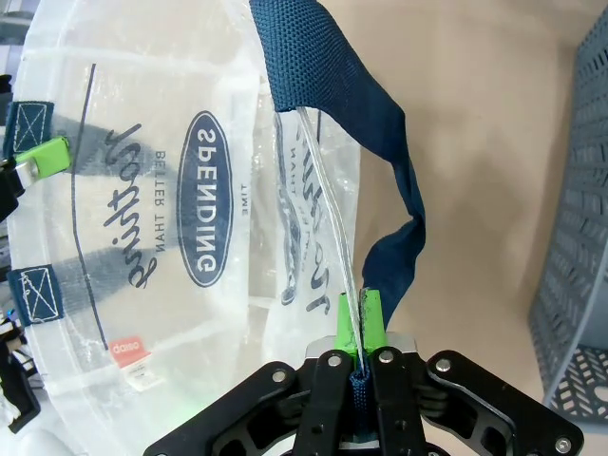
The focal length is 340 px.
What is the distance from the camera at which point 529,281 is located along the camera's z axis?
27.6 centimetres

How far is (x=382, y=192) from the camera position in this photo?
1.007 ft

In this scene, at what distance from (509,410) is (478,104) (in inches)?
11.00

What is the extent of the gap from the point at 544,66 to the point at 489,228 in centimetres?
17.0

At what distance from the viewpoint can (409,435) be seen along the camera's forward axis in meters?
0.07

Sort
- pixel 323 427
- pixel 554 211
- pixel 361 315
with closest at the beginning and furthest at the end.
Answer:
pixel 323 427, pixel 361 315, pixel 554 211

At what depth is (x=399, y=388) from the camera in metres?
0.08

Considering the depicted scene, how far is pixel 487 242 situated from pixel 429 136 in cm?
11.0

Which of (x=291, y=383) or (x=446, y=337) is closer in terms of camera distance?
(x=291, y=383)

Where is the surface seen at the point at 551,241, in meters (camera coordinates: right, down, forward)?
(0.219, 0.006, 0.257)

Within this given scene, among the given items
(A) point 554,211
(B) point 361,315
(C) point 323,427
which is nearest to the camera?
(C) point 323,427

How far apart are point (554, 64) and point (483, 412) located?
326 millimetres

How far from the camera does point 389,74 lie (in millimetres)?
294

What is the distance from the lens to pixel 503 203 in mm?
277

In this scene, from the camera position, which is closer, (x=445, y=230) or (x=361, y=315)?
(x=361, y=315)

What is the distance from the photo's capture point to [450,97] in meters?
0.28

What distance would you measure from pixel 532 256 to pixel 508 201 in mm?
57

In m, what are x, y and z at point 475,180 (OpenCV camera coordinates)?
(0.150, -0.049, 0.283)

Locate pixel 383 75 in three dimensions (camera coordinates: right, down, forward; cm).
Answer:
(7.0, -15.0, 29.6)

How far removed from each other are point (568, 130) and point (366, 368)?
302 mm

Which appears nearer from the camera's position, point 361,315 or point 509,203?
point 361,315

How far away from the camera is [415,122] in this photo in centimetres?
29.3

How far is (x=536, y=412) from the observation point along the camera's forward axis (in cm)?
6.7
